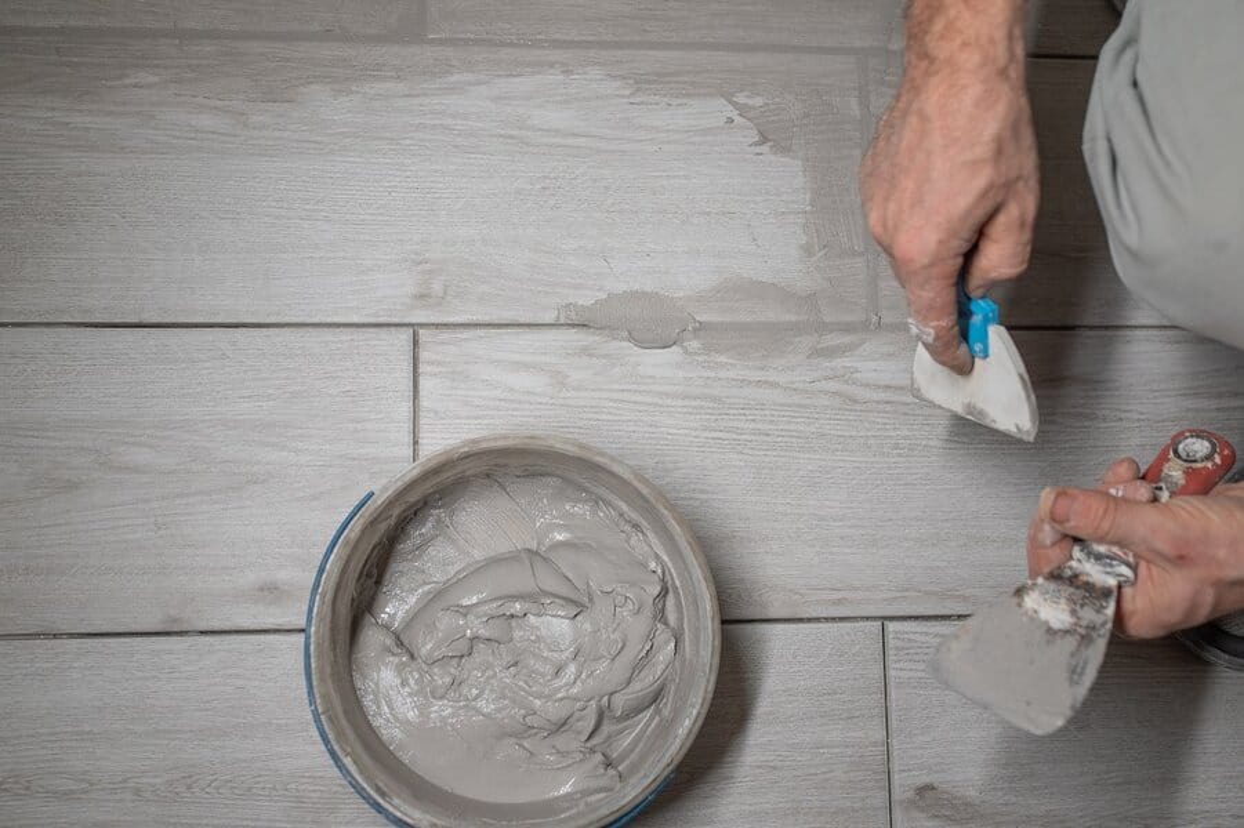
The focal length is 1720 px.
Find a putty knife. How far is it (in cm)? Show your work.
Location: (1065, 612)
Opposite edges: (982, 703), (1219, 438)
Size in the image = sqrt((1219 - 982)^2 + (703 - 438)^2) = 356 px
True size: about 20.5 cm
Distance from the camera = focal length * true size / size in the image = 1720 * 20.5 / 356 = 99.0 cm
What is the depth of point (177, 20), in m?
1.228
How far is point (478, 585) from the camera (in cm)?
111.3
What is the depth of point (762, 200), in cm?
124.5
